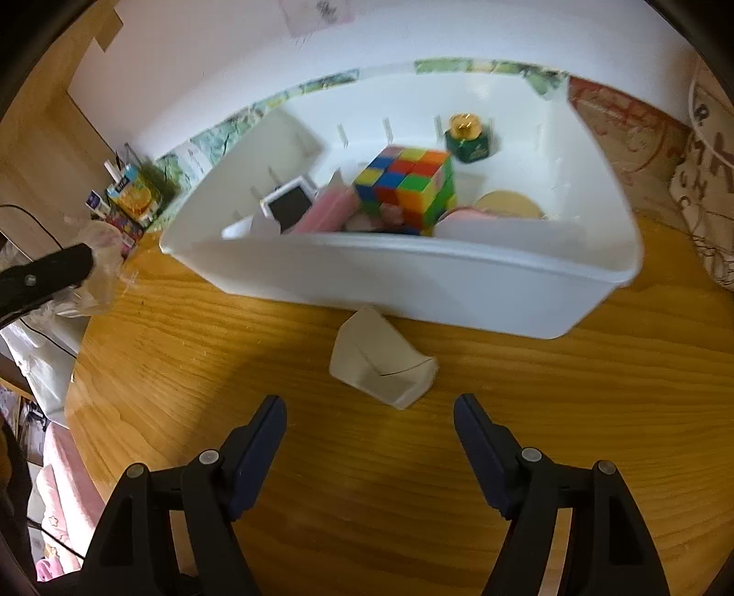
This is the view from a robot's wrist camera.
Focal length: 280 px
Range to the spot at column 598, row 406?
12.8 cm

Which one is deeper in the image, the spot at column 477, row 312 or the spot at column 363, row 181?
the spot at column 363, row 181

Give me the depth of the spot at column 289, row 130.
28.6 cm

Checking: how far is the spot at column 340, row 200 from my camera right now?
19.7 cm

Camera distance of the spot at column 313, row 309?
21.5 cm

